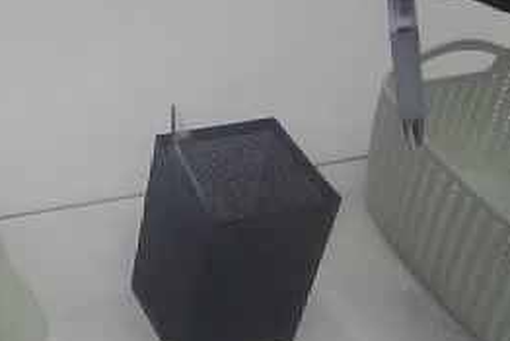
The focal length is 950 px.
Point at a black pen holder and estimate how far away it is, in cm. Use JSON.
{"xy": [238, 215], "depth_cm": 44.5}
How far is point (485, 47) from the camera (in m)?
0.63
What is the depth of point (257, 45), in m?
0.78
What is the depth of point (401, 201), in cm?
57.9
